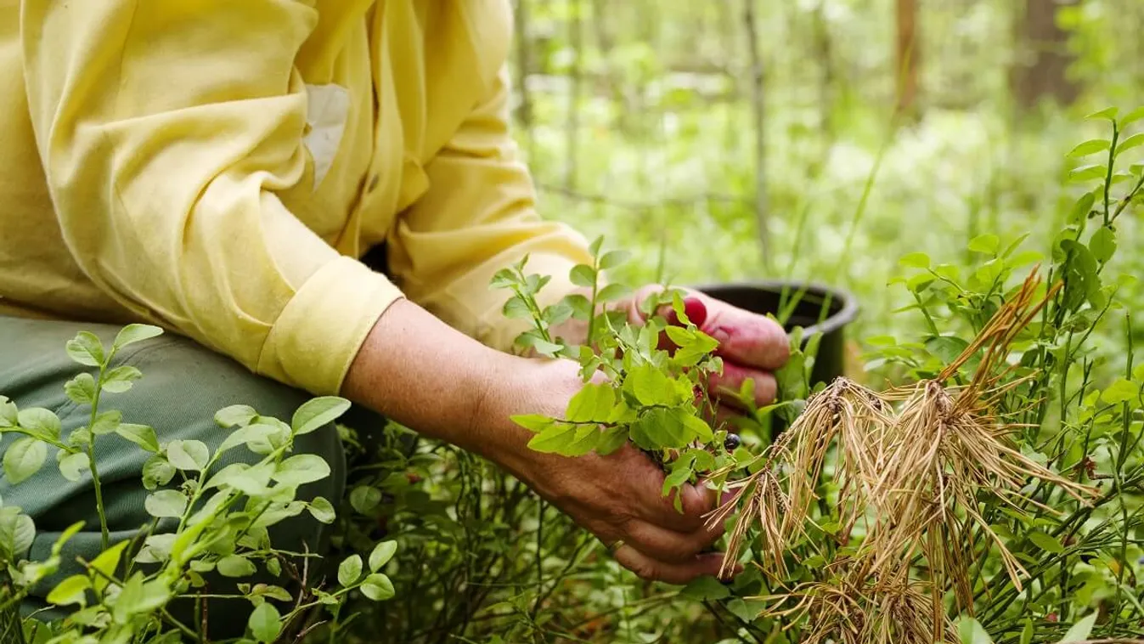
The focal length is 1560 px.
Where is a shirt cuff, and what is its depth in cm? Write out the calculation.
Position in the image: (326, 326)
Edges: (280, 381), (371, 270)
Size in pixels = sqrt((371 - 280)^2 + (381 - 270)^2) = 144 px
Physical size: about 9.5 cm
Depth = focal length * physical size / size in pixels = 1560 * 9.5 / 144 = 102.9 cm
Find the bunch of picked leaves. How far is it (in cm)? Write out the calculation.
Position in the image: (622, 372)
Edges: (520, 262), (714, 468)
Size in pixels = sqrt((714 - 520)^2 + (468 - 262)^2) = 283 px
Physical size: about 17.0 cm
Depth = focal length * physical size / size in pixels = 1560 * 17.0 / 283 = 93.7 cm
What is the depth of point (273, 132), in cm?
108.2
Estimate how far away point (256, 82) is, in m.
1.07
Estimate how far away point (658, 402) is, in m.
0.90
